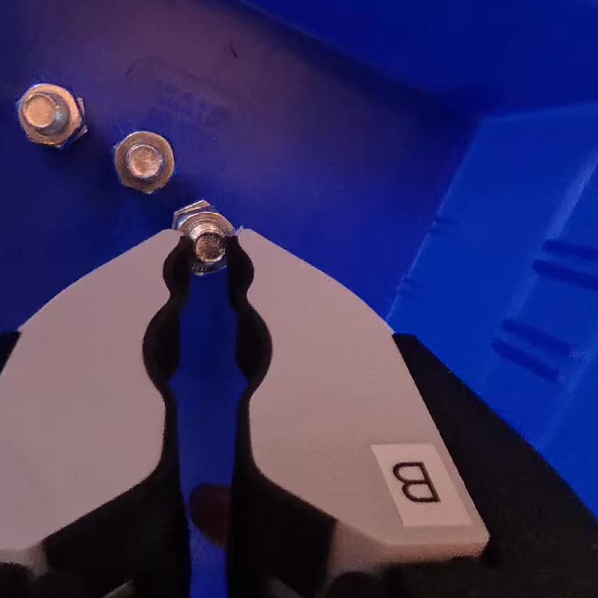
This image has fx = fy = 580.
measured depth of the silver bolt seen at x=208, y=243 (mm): 142
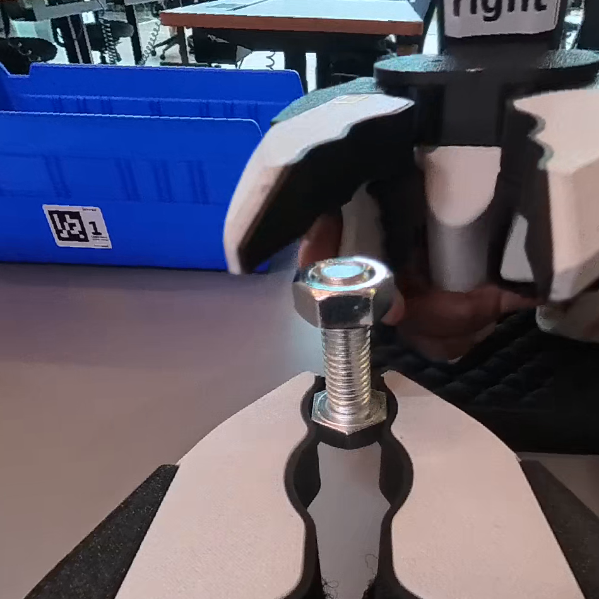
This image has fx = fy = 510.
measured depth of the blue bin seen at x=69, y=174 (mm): 373
